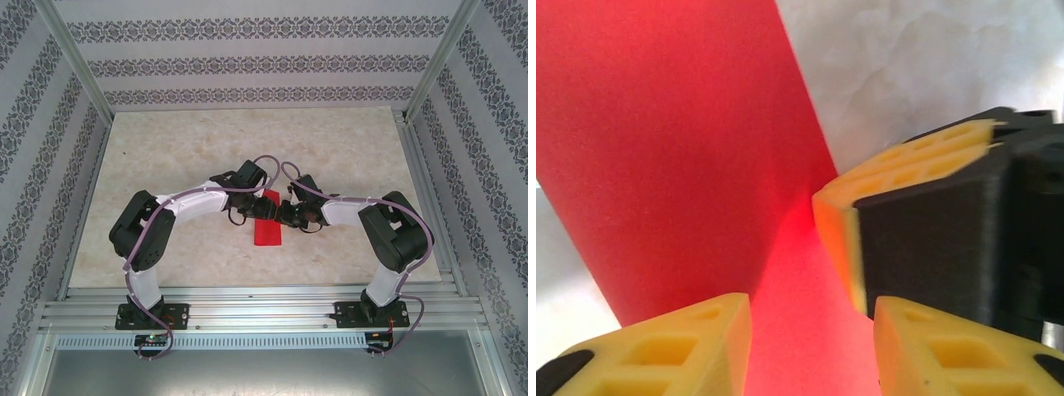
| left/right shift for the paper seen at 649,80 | Left by 2 inches |
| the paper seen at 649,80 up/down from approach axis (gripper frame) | Up by 2 inches |
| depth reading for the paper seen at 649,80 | 4 inches |
